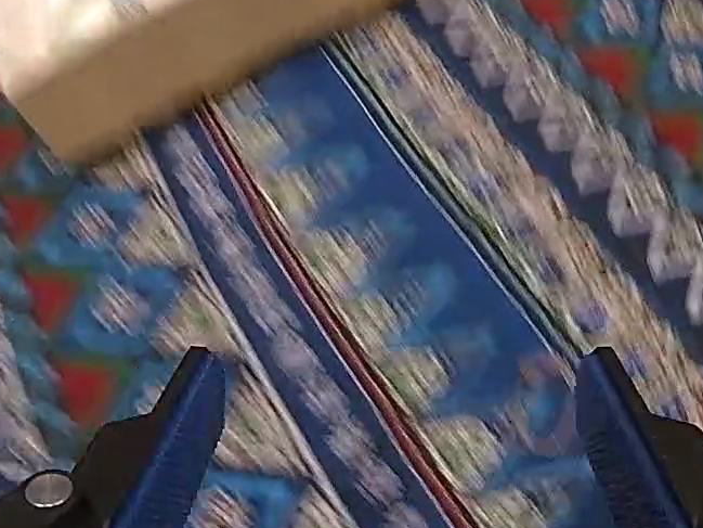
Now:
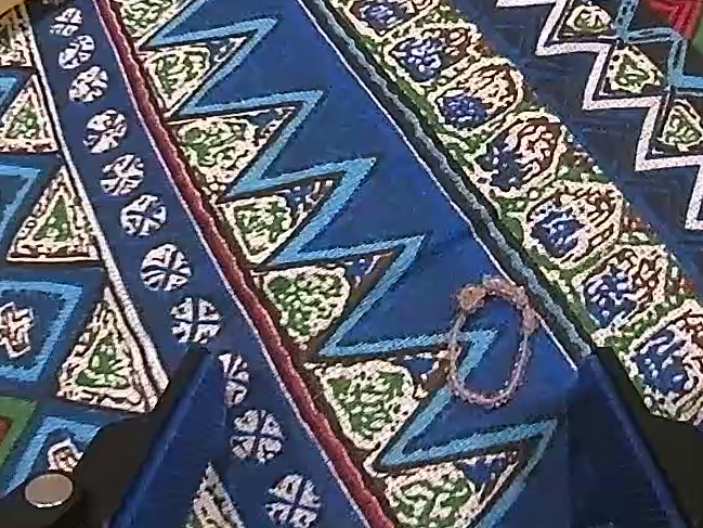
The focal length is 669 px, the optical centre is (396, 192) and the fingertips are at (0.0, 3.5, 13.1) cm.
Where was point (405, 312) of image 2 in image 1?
[483, 383]
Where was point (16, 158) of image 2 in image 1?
[153, 266]
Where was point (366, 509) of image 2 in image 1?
out of view
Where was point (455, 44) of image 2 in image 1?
[508, 170]
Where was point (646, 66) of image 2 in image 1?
[657, 186]
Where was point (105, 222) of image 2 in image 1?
[242, 319]
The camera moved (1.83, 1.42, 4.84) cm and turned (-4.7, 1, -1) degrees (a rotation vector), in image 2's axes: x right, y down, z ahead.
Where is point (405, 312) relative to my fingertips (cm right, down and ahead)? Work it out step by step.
Same point in image 1: (483, 383)
Lens distortion: small
With the camera's turn undone = (483, 383) rotated by (4.7, -1, 1) degrees = (467, 326)
Disparity in x = 467 − 405 = 62 px
Pixels from centre = 467 − 396 = 71 px
Depth = (focal length × move right − pixels from centre × move ahead) ÷ disparity = (669 × 1.83 − 71 × 4.84) ÷ 62 = (1224.27 − 343.64) ÷ 62 = 880.63 ÷ 62 = 14.2 cm
Right of the camera = (x − centre x) × depth ÷ focal length = (405 − 396) × 14.2 ÷ 669 = 0.2 cm
Down from the camera = (y − centre y) × depth ÷ focal length = (312 − 192) × 14.2 ÷ 669 = 2.5 cm
From the fingertips = (right, down, depth) − fingertips = (0.2, 2.5, 14.2) − (0.0, 3.5, 13.1) = (0.2, -1.0, 1.1) cm
Would the fingertips close on that exact spot? maybe
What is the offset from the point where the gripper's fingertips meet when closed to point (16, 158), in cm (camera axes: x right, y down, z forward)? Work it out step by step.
Same point in image 1: (153, 266)
Lens distortion: too large to triangulate
Depth ≈ 15.6 cm
Right of the camera ≈ -10.0 cm
Down from the camera ≈ -0.9 cm
From the fingertips = (right, down, depth) − fingertips = (-10.0, -0.9, 15.6) − (0.0, 3.5, 13.1) = (-10.0, -4.4, 2.5) cm
Would the fingertips close on that exact spot? no
